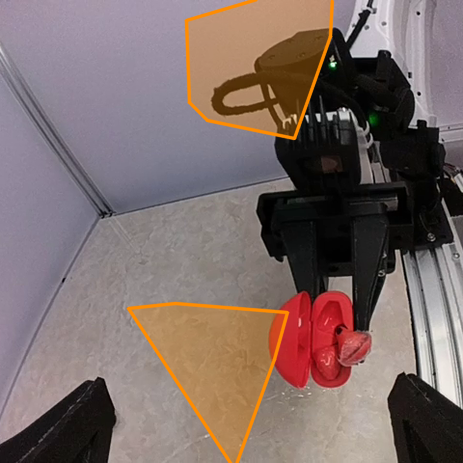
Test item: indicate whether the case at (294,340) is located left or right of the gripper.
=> Right.
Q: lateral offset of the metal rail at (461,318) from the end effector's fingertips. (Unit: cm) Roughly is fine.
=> Right 26 centimeters.
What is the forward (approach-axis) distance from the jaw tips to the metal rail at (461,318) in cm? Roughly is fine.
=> 20 centimeters.
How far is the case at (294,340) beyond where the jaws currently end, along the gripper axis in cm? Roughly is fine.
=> 5 centimeters.
